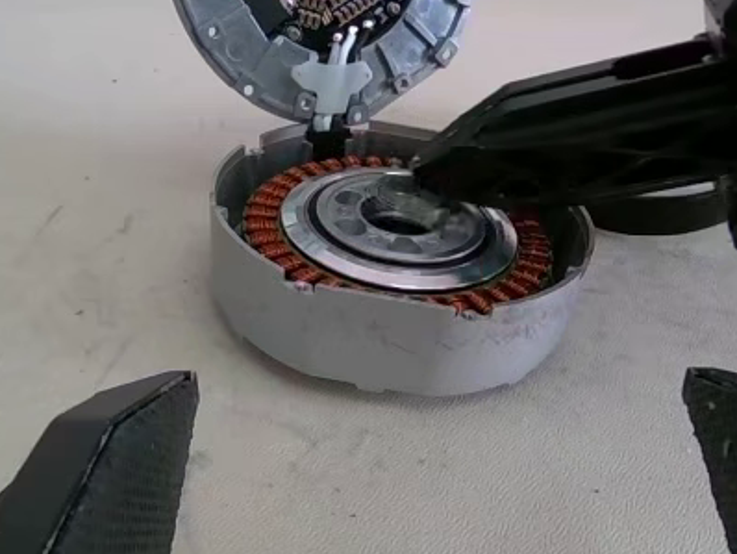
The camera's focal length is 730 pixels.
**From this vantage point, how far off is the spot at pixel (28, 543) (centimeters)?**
6.0 centimeters.

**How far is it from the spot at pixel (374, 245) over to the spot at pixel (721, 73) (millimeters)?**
83 millimeters.

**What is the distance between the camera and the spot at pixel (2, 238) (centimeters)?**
20.3 centimeters.

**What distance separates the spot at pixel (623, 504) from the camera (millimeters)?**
150 millimeters.

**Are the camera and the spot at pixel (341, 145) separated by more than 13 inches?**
No.

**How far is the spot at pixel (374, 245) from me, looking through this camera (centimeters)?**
17.5 centimeters.

